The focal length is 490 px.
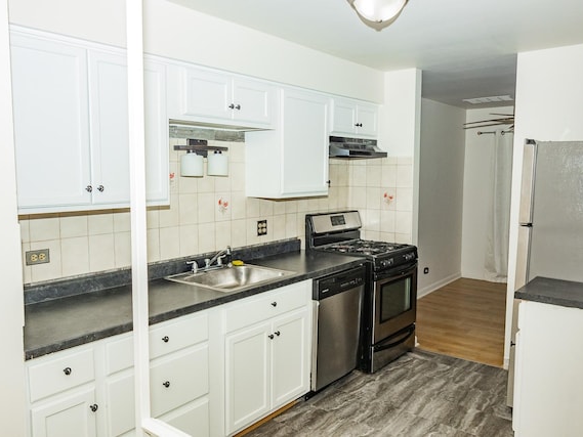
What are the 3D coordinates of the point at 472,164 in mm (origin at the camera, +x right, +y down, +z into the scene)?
(2444, -732, 6563)

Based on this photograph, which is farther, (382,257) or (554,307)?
(382,257)

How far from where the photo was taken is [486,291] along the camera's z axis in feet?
19.8

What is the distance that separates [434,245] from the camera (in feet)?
19.6

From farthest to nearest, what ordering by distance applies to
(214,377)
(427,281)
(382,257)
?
(427,281) > (382,257) > (214,377)

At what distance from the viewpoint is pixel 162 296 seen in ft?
8.18

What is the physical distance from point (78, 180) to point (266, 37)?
5.12 feet

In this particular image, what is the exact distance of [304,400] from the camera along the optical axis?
3171mm

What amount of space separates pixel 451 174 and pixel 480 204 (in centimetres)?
65

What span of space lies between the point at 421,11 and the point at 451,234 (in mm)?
4247

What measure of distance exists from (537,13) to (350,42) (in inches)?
44.3

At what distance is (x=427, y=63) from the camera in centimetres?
383

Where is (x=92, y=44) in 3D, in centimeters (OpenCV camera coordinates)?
(-88, -77, 219)

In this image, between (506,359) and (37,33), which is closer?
(37,33)

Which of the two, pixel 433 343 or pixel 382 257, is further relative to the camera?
pixel 433 343

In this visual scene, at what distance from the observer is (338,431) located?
2804 millimetres

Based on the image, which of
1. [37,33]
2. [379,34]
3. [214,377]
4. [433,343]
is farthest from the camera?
[433,343]

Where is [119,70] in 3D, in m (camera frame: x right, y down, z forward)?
(-0.81, -0.70, 2.32)

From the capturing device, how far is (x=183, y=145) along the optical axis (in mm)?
2940

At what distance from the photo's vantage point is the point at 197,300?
2.44 meters

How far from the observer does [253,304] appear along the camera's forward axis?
2731 millimetres

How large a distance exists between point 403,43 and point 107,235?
7.26ft

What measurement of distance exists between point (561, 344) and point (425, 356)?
171 cm
